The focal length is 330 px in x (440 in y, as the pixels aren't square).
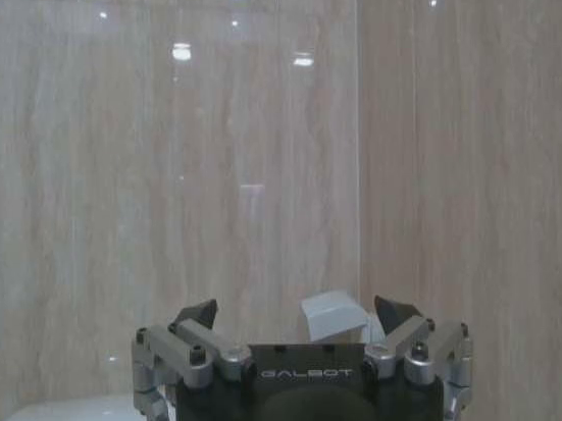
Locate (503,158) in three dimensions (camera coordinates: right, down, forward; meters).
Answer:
(0.229, -0.040, 0.338)

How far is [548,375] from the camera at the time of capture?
0.937 feet

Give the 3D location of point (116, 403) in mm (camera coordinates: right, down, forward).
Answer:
(-298, 263, 602)

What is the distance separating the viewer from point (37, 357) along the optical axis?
0.663 metres

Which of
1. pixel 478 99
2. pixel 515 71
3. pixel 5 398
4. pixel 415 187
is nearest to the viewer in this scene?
pixel 515 71

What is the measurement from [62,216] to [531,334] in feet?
2.547

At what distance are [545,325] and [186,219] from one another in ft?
1.983

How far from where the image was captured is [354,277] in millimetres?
739

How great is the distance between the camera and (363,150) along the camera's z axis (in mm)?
711

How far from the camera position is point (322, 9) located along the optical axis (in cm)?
73.8

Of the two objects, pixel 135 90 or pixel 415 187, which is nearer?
pixel 415 187

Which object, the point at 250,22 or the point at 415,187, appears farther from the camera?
the point at 250,22

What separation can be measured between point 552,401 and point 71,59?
849 mm

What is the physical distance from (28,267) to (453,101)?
0.791 m

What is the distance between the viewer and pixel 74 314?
2.213 ft

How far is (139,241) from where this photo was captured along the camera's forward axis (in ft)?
2.274

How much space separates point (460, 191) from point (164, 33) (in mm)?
611

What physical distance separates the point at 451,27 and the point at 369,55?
0.871 feet

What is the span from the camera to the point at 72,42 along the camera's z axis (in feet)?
2.228

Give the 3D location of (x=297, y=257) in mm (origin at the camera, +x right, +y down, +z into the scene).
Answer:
(35, 77, 729)

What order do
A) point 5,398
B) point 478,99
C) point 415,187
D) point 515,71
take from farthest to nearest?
point 5,398
point 415,187
point 478,99
point 515,71

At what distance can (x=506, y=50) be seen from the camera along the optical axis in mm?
335
